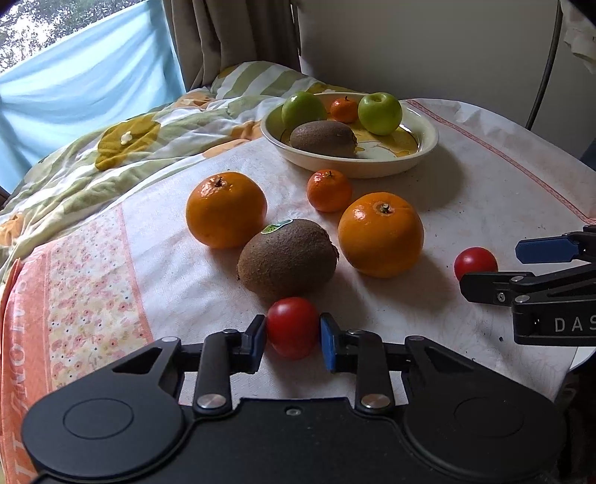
Point (204, 66) is farther from the camera than point (435, 172) by 699 mm.
The distance between the lens and point (419, 276) is 185 mm.
Between point (247, 321) and point (312, 191), the greater distance from the camera belongs to point (312, 191).
Along the camera's viewing axis, point (78, 351) is 160 mm out.
Measured from the camera, point (150, 319) is 179 mm away.
